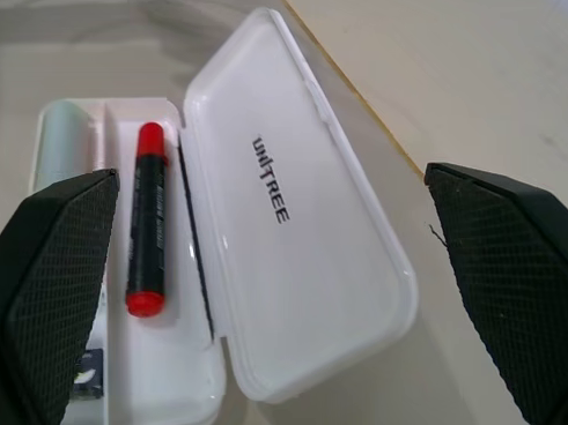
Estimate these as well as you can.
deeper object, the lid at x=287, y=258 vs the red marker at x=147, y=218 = red marker
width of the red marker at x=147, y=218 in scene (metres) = 0.016
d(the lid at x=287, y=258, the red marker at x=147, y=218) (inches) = 2.9
